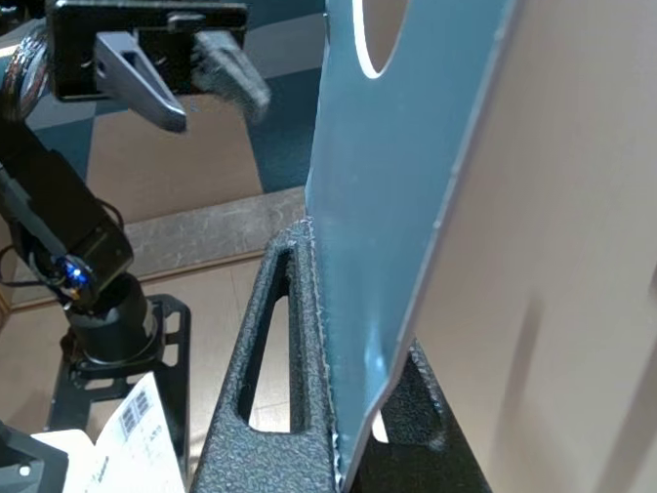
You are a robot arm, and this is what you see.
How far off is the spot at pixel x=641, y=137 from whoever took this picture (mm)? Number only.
446

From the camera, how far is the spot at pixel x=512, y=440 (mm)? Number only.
824

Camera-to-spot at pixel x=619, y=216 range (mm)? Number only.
490

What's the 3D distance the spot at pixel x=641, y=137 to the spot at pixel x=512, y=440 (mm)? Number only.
497

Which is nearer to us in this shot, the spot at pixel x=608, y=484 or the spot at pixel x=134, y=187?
spot at pixel x=608, y=484

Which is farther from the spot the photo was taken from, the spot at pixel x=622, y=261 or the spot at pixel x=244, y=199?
spot at pixel x=244, y=199

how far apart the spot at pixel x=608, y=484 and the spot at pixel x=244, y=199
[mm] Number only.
1144

